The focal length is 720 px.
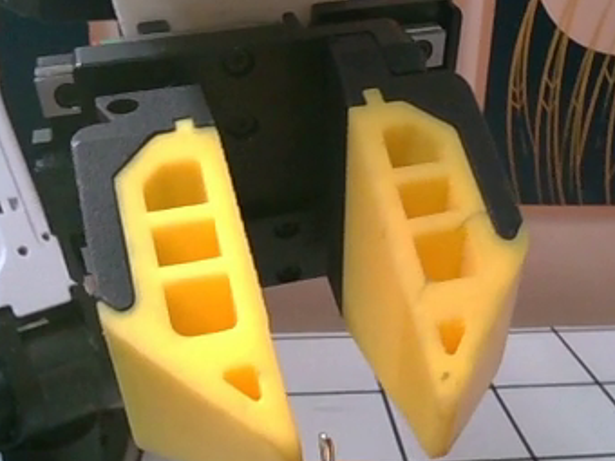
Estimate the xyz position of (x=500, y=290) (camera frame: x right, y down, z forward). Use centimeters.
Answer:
(3.3, 1.0, 12.1)

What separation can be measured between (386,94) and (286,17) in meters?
0.04

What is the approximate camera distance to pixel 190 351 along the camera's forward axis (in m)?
0.11

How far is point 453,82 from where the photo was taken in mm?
146

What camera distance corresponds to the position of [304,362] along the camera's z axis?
668 millimetres

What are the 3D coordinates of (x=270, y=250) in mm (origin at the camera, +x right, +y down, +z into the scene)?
(-9, 5, 179)

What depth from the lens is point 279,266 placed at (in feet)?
0.60

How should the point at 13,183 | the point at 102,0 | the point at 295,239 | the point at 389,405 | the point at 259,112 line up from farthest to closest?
1. the point at 389,405
2. the point at 13,183
3. the point at 102,0
4. the point at 295,239
5. the point at 259,112

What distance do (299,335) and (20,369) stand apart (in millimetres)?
352

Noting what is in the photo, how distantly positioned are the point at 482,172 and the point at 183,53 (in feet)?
0.21

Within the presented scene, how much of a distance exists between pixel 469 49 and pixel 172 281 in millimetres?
656

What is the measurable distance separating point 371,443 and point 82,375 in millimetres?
242

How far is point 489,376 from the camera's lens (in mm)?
121

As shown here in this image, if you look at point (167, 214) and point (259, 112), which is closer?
point (167, 214)

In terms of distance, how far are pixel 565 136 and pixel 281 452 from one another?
0.72 m

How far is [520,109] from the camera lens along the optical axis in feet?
2.43

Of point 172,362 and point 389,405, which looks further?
point 389,405

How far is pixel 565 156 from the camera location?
76.1 centimetres

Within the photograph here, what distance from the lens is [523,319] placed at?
2.689ft

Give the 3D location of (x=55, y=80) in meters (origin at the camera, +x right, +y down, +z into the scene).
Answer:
(-0.054, -0.032, 0.153)

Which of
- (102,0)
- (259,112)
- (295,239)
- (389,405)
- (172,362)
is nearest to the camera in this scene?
(172,362)

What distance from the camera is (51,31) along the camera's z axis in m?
0.65

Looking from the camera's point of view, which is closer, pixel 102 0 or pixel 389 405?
pixel 102 0
